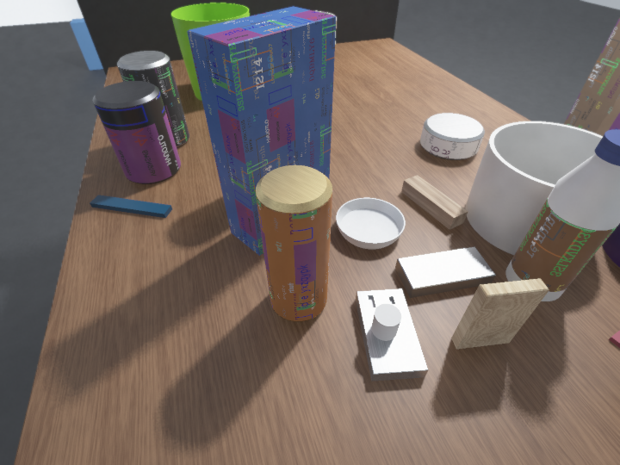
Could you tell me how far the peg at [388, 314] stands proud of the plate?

About 22 mm

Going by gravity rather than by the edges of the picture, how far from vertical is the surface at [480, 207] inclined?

About 2 deg

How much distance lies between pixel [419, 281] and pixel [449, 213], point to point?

About 107 mm

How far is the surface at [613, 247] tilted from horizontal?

About 90 deg

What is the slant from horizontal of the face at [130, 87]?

About 0 deg

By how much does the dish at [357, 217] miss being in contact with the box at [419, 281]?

About 23 mm

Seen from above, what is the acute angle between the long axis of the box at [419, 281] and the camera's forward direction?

About 79 deg

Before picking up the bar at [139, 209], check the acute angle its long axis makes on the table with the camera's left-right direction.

About 12 deg

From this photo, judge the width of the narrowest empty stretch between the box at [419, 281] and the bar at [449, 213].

About 42 mm

